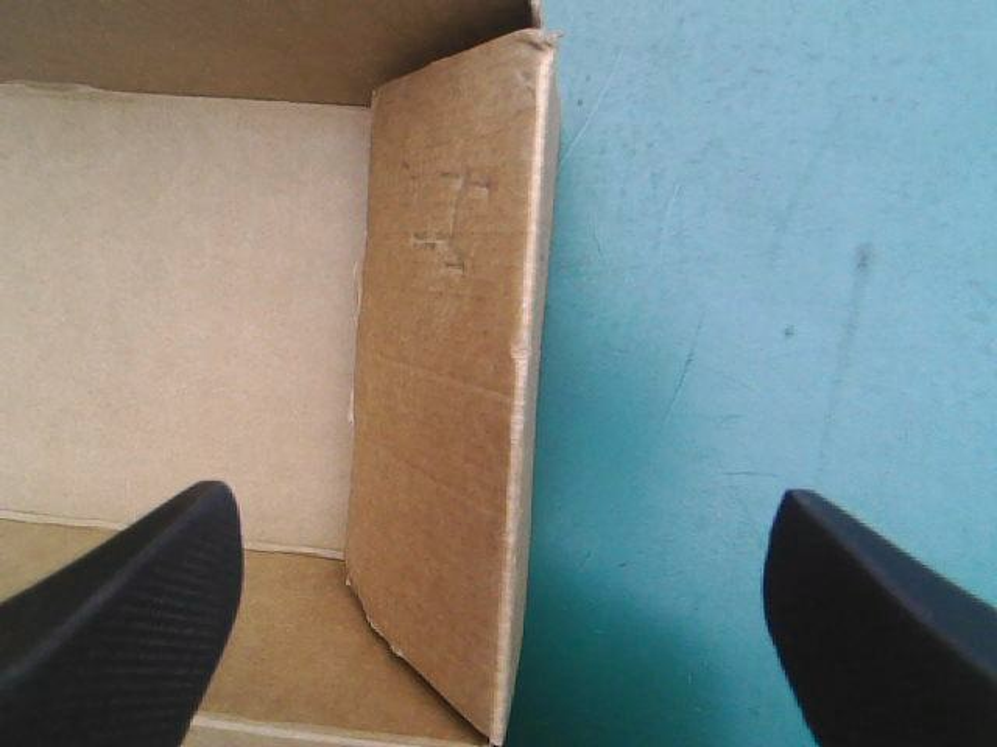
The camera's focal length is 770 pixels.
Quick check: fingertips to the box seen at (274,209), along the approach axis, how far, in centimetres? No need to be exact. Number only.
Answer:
20
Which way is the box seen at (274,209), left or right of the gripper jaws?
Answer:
left
